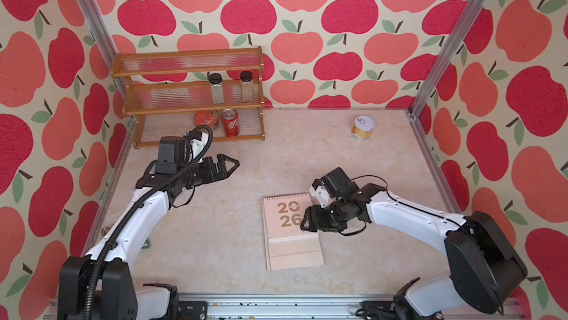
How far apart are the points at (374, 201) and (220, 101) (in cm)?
62.3
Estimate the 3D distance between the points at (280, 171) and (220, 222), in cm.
27.6
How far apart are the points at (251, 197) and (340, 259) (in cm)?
33.2
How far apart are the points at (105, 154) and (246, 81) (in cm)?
56.9
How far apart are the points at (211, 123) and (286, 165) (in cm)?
32.7
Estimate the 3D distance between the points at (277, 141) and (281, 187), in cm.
20.1
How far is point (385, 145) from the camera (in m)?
1.116
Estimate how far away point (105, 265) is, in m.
0.418
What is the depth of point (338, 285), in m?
0.804
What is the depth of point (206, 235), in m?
0.897
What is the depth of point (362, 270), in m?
0.833
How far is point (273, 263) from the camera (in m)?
0.820
